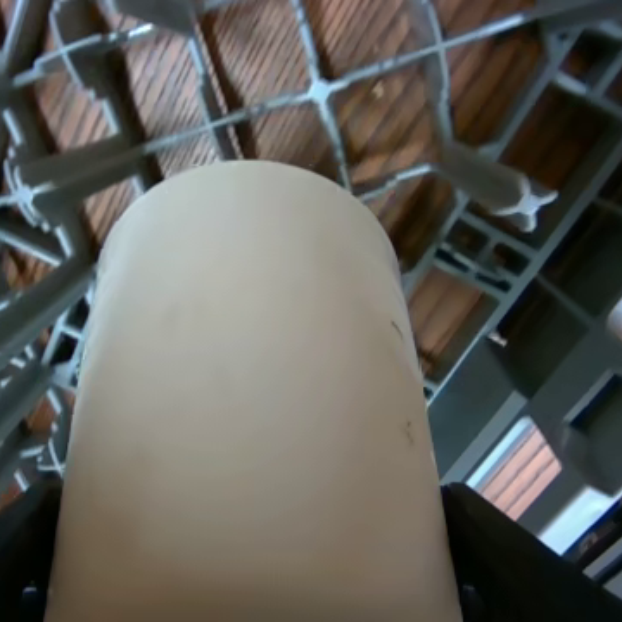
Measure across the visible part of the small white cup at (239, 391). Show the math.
True span ≈ 5.6 cm
Endpoints: (78, 391), (422, 391)
Apparent span = 422 - 78 = 344 px
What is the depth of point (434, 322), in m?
0.229
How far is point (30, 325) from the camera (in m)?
0.187
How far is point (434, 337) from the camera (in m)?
0.231
